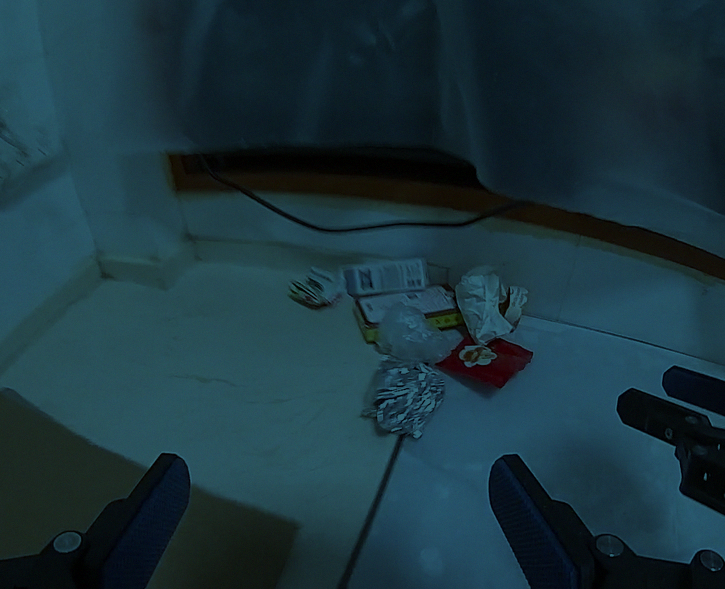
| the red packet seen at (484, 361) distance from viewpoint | 379mm |
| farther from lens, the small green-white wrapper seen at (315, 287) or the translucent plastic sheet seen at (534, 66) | the small green-white wrapper |
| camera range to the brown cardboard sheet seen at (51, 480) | 273mm |
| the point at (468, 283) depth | 410mm |
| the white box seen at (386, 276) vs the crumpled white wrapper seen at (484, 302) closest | the crumpled white wrapper |
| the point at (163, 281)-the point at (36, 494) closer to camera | the point at (36, 494) |
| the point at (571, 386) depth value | 382mm |
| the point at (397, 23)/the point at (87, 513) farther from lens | the point at (397, 23) |
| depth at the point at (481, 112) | 299mm |
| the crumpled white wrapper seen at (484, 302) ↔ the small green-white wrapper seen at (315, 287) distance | 218mm |
